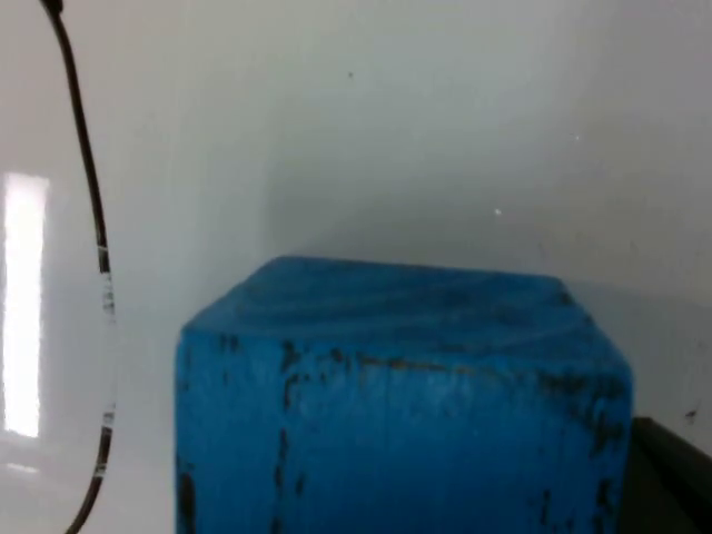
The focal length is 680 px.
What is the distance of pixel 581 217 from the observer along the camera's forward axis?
114 mm

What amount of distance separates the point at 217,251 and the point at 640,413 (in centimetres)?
8.0

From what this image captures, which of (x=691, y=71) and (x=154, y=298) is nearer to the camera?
(x=691, y=71)

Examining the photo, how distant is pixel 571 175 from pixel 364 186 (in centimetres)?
3.5

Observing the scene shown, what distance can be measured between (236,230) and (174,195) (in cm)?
1.3

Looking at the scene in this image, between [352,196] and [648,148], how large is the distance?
49mm

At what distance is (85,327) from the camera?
132 millimetres

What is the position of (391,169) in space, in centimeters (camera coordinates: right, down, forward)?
(0.6, -2.0, 11.7)

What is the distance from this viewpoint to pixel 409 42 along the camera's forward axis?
0.113m

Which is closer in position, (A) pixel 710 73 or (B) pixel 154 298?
(A) pixel 710 73

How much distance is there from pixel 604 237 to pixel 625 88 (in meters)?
0.024

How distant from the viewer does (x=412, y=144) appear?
0.116 metres

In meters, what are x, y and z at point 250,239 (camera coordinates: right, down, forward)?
(-0.019, -0.009, 0.123)

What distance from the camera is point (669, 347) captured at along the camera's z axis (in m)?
0.116

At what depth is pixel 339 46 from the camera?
0.115 meters

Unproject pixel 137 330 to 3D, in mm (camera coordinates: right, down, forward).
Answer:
(-42, 9, 130)

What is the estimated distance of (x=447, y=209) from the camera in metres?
0.117

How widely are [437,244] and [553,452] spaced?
1.97 inches

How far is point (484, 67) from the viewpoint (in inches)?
4.40

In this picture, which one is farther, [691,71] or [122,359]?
[122,359]

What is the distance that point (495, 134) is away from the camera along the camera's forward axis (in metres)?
0.113
